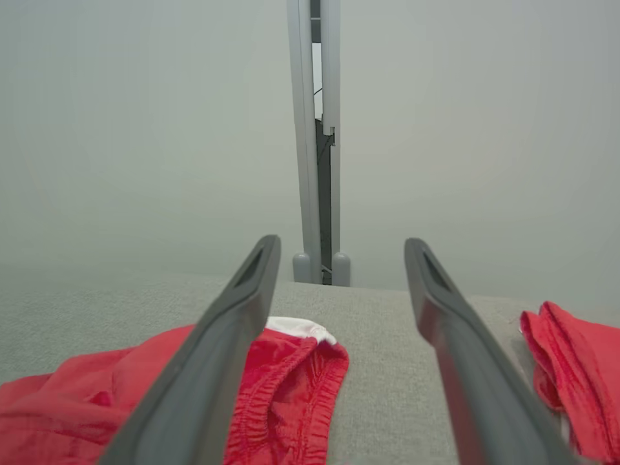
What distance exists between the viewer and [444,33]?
468 mm

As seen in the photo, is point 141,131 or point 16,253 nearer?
point 141,131

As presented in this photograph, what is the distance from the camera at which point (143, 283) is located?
0.403 meters

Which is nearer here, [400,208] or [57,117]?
[400,208]

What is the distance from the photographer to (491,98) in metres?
0.488

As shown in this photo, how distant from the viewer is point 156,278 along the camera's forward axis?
41.6cm

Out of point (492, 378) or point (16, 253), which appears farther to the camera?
point (16, 253)

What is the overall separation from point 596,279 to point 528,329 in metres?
0.515

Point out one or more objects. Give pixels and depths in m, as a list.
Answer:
- grey post (308, 128): 0.578 m

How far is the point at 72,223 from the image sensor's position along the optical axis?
786 mm

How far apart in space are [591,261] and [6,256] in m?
1.381

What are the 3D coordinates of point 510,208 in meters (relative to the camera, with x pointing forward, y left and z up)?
(0.553, -0.375, 0.046)

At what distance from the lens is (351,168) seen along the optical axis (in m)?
0.592

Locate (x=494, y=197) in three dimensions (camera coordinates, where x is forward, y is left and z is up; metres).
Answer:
(0.551, -0.341, 0.066)

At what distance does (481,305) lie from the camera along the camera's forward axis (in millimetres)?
329

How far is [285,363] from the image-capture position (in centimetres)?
22.1

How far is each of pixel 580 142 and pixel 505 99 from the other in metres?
0.153

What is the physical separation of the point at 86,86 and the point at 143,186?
0.209 meters
